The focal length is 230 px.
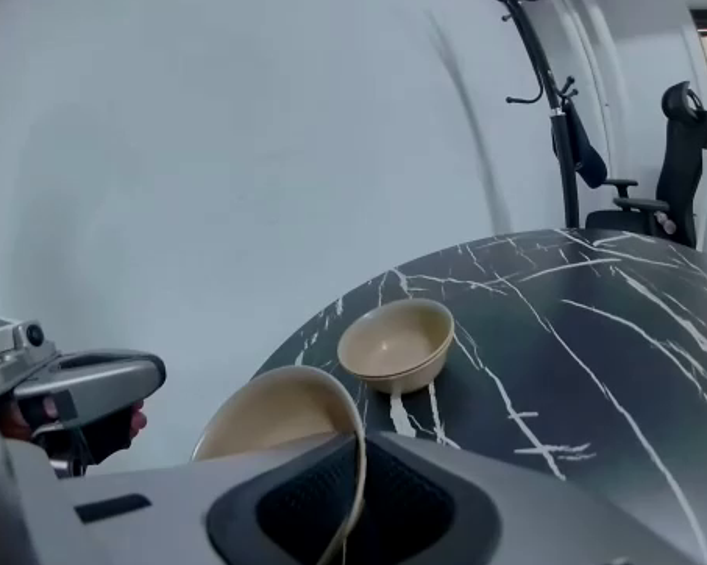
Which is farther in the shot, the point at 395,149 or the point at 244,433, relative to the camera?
the point at 395,149

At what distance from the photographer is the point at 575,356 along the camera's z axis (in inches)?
6.30

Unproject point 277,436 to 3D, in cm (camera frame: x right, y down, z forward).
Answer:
(-5.2, 10.0, 13.1)

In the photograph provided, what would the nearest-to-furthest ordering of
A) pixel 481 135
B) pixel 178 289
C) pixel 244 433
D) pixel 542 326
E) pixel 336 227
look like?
1. pixel 244 433
2. pixel 542 326
3. pixel 178 289
4. pixel 336 227
5. pixel 481 135

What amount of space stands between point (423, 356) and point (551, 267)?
10.34 inches

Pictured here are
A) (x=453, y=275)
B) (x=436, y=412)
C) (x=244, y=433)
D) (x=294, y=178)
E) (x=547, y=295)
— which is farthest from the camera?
(x=294, y=178)

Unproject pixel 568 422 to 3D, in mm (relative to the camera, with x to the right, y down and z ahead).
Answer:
(161, 98, 115)

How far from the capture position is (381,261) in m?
0.697

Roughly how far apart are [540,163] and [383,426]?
159.8 centimetres

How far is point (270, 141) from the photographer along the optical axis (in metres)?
0.518

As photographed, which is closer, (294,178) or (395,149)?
(294,178)

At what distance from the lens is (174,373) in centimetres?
46.6

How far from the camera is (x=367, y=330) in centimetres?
26.9

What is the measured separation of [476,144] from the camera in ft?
2.699

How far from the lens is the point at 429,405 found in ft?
0.612

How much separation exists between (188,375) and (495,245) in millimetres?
767

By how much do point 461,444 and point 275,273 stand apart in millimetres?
522

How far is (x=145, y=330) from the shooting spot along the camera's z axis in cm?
43.5

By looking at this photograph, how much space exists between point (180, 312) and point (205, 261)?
132 millimetres

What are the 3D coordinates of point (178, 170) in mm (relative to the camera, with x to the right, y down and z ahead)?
(-379, -256, 438)

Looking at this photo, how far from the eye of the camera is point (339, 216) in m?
0.622

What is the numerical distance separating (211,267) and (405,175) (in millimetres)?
592
